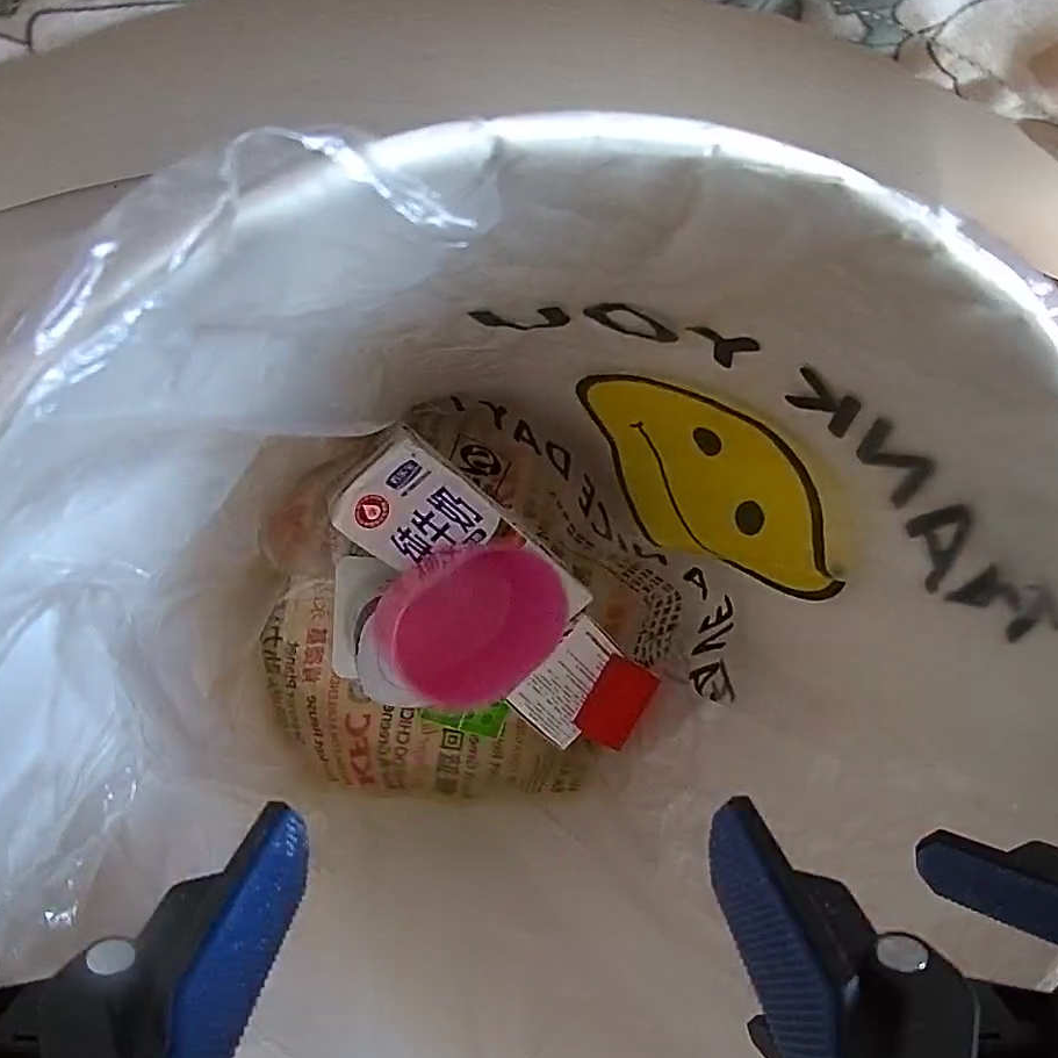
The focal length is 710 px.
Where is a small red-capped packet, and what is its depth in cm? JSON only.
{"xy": [625, 688], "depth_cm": 32.2}
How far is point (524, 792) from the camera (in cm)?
34.6
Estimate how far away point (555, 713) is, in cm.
33.6
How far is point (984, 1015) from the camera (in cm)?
6.3
